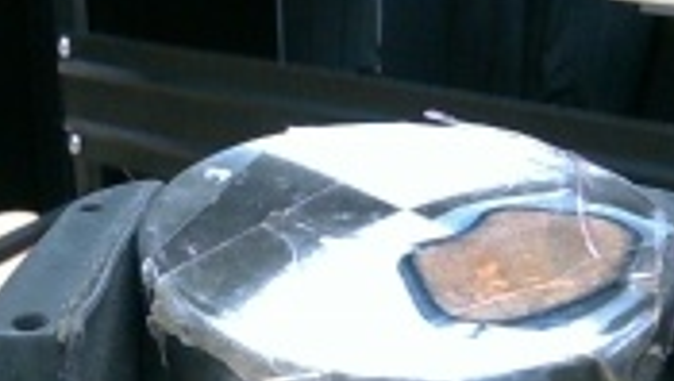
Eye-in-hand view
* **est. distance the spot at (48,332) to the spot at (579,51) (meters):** 2.2
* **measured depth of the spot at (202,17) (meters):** 1.5
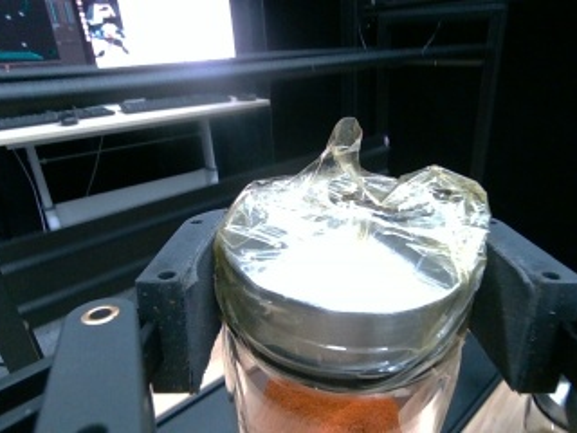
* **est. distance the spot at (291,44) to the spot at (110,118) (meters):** 0.7
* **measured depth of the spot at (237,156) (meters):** 2.2
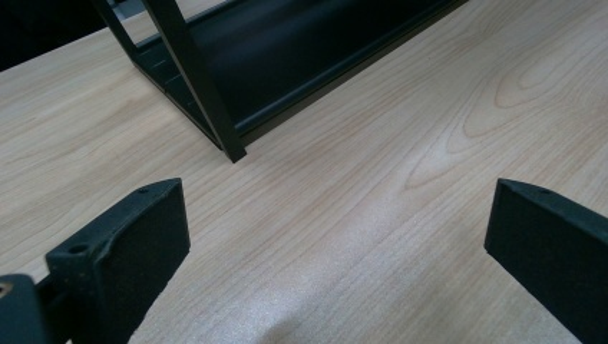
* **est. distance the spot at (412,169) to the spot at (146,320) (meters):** 0.1
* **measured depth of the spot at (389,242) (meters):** 0.1
